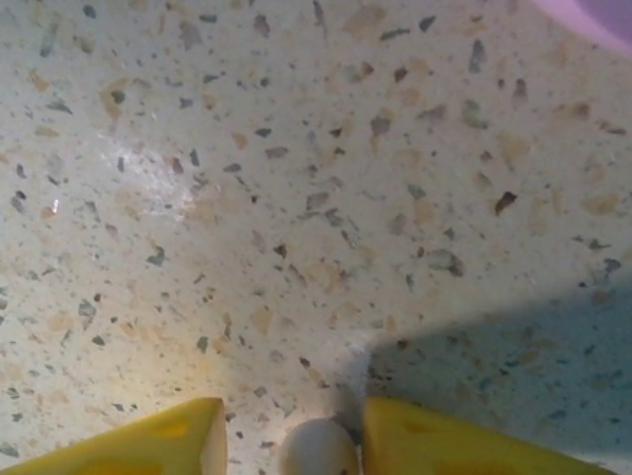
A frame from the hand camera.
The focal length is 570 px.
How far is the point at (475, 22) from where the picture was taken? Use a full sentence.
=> From the viewpoint of this photo, the point at (475, 22) is 7.0 cm away.
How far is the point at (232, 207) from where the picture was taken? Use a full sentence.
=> From the viewpoint of this photo, the point at (232, 207) is 8.4 cm away.
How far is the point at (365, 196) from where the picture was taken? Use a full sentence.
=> From the viewpoint of this photo, the point at (365, 196) is 8.1 cm away.
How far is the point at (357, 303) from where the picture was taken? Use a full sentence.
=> From the viewpoint of this photo, the point at (357, 303) is 8.8 cm away.
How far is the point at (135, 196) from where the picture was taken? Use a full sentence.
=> From the viewpoint of this photo, the point at (135, 196) is 8.5 cm away.
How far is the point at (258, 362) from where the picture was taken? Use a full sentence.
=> From the viewpoint of this photo, the point at (258, 362) is 9.5 cm away.
